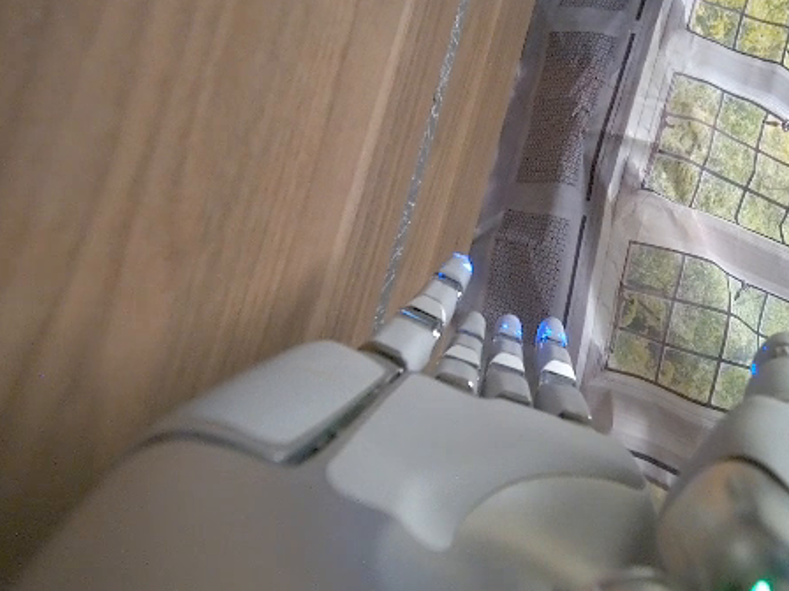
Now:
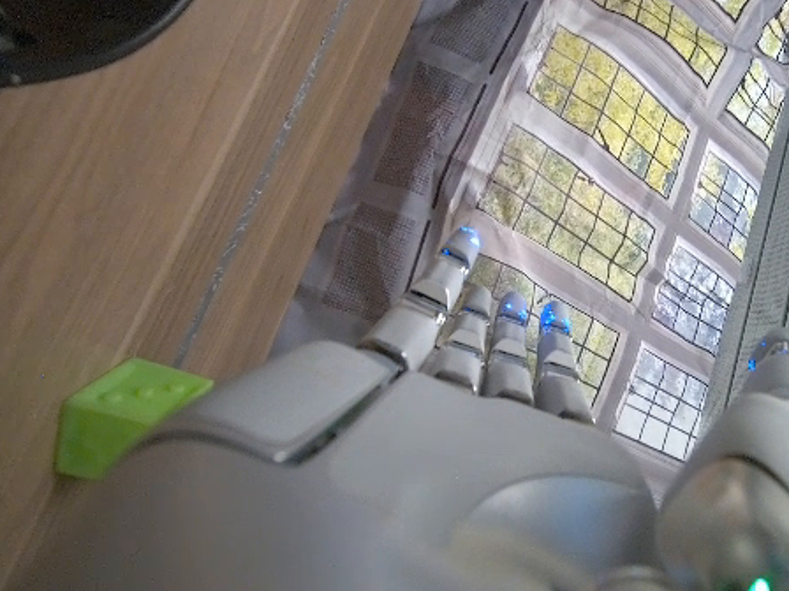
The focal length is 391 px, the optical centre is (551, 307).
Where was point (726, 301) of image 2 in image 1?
out of view
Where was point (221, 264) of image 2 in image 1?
[381, 302]
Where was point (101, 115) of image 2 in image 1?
[177, 60]
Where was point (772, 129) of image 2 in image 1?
out of view
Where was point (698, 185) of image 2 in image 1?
out of view
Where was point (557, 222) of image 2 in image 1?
[747, 188]
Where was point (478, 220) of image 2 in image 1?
[646, 204]
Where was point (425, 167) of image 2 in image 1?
[574, 152]
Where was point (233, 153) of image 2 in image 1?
[381, 149]
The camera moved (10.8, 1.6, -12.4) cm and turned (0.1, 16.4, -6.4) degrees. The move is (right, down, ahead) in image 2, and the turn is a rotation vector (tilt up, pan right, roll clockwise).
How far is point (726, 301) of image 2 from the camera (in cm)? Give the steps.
Same point in image 1: out of view, so can't triangulate
Depth ≈ 91.2 cm
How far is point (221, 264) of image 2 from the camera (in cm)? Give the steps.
Same point in image 1: (381, 302)
Lens distortion: small
Corrected for the turn = (381, 302) rotated by (-0.1, -16.4, 6.4) degrees = (226, 272)
Shift in y = 272 - 264 = 8 px, too small to triangulate
Depth ≈ 36.5 cm
